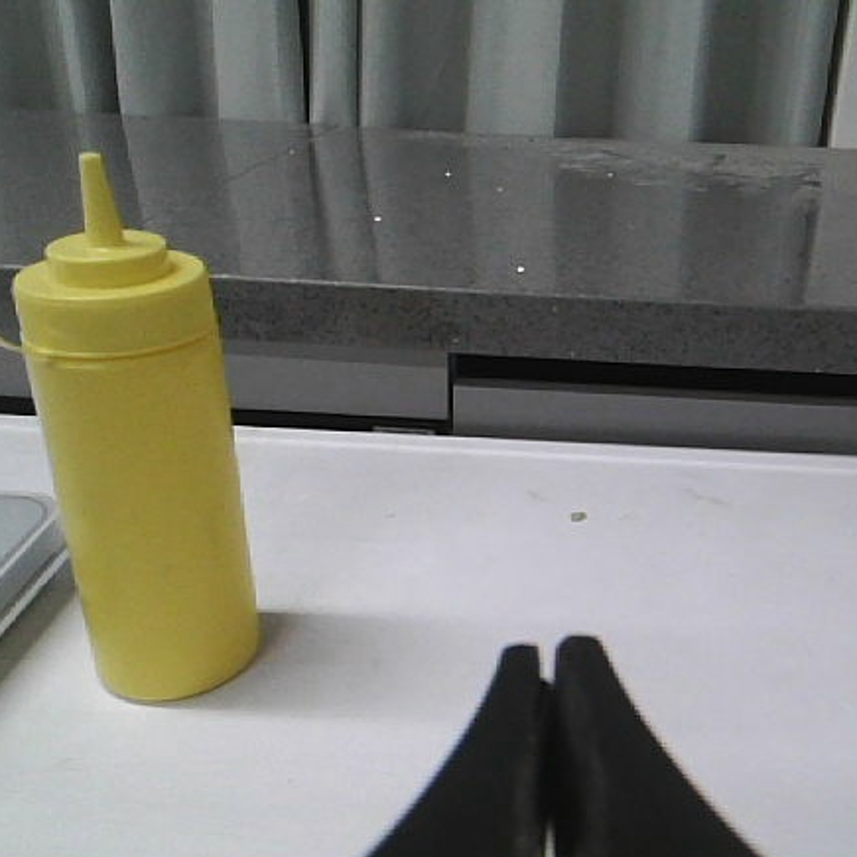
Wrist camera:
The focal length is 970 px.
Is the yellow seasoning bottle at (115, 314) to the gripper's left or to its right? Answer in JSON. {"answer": "left"}
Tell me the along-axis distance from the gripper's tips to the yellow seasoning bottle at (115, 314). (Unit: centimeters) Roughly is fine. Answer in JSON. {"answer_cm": 20}
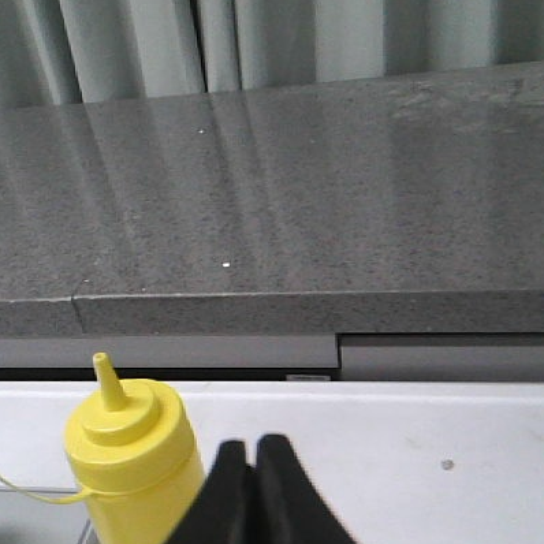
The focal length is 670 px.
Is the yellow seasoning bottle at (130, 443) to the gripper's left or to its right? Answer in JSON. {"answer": "left"}
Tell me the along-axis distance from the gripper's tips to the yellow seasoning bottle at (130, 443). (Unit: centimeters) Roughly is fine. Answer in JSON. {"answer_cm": 17}
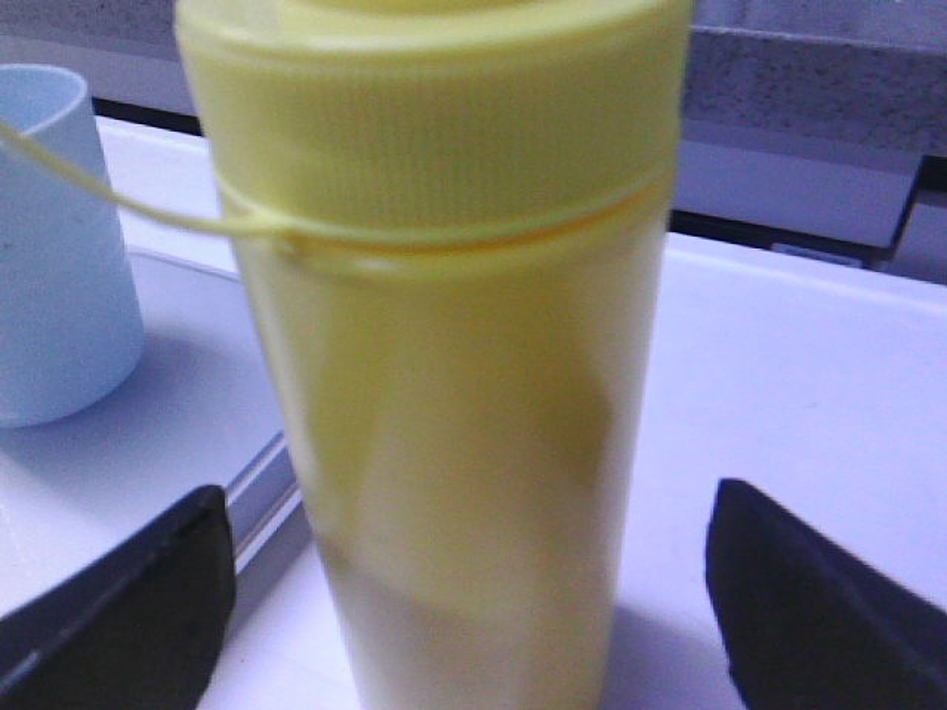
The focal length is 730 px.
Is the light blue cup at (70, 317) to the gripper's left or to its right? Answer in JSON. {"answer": "left"}
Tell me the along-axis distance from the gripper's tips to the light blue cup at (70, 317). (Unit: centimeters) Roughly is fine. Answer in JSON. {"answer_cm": 9}
